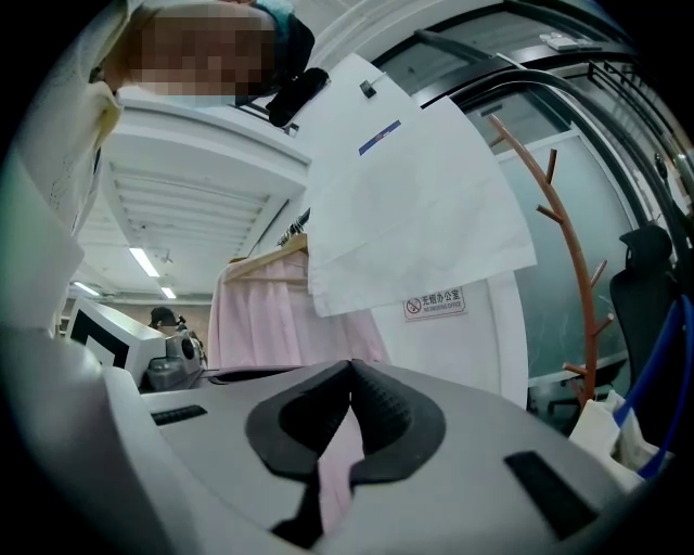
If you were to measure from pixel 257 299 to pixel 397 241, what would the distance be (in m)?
0.323

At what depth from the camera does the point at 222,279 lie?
310 mm

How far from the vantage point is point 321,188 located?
3.750 ft

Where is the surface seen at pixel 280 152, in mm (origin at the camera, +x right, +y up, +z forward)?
(-624, 1129, 1166)

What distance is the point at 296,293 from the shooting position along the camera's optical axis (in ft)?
1.402

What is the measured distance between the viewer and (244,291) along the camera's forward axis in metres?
0.333

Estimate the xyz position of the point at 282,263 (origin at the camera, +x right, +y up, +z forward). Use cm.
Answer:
(-18.5, 4.3, 42.1)

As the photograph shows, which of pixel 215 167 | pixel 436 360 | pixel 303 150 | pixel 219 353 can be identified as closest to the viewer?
pixel 219 353

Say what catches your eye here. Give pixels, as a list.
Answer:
- brown coat stand (576, 255)

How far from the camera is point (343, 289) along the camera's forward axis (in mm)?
326

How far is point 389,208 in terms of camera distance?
0.843ft

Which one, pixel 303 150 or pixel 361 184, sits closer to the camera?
pixel 361 184

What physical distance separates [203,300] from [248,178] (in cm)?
603.4

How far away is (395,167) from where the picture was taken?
0.255 metres

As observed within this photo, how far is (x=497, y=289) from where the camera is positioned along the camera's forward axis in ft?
1.390

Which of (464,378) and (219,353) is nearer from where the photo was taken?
(219,353)

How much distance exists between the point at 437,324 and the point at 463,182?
1.776 feet

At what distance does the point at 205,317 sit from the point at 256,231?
525.7cm
